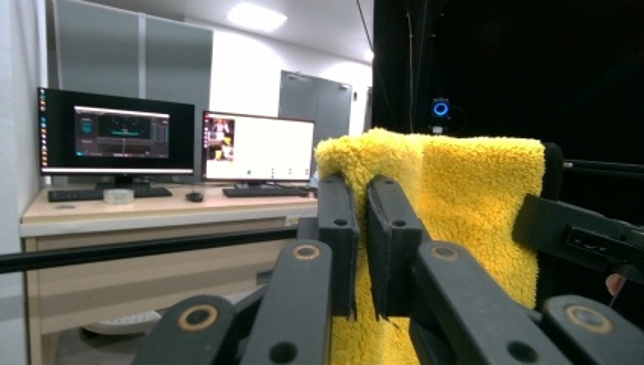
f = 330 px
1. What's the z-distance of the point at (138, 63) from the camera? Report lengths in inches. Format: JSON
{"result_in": 66.8}
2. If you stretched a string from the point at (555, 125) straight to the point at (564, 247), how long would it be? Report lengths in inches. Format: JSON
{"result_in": 48.0}
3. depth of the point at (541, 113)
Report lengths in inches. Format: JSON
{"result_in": 45.8}
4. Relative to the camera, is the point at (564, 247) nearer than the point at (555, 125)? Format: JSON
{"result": true}
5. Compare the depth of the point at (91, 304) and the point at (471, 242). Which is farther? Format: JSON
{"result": "point at (91, 304)"}
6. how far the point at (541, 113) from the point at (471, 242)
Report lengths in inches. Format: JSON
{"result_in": 49.2}
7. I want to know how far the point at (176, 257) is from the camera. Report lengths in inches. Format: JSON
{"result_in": 53.2}
